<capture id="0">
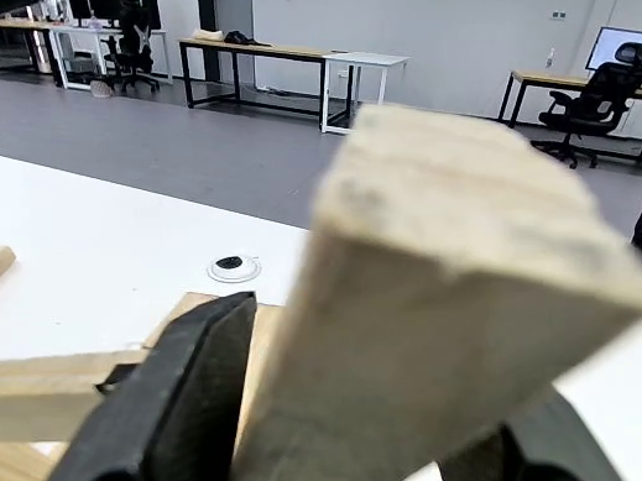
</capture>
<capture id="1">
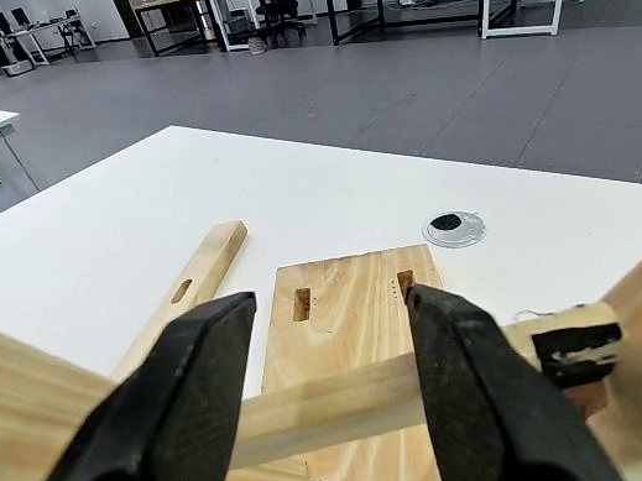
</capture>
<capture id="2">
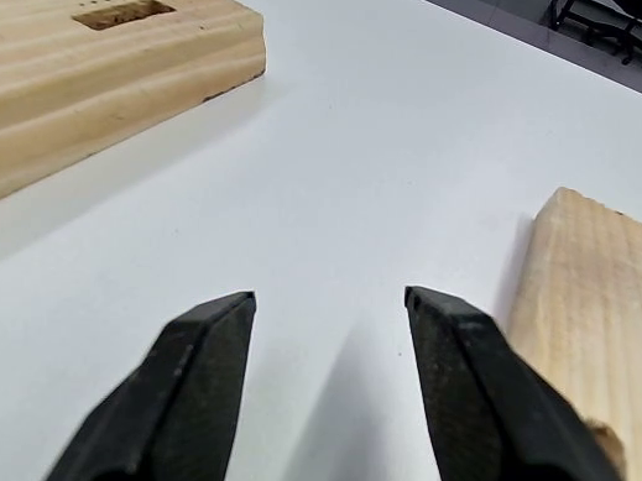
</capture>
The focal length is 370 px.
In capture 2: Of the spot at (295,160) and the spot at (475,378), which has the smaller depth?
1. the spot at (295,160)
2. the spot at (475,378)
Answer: 2
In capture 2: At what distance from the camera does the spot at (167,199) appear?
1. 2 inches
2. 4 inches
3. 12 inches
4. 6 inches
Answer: 4
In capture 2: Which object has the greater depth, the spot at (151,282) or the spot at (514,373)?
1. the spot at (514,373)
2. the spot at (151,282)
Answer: 2
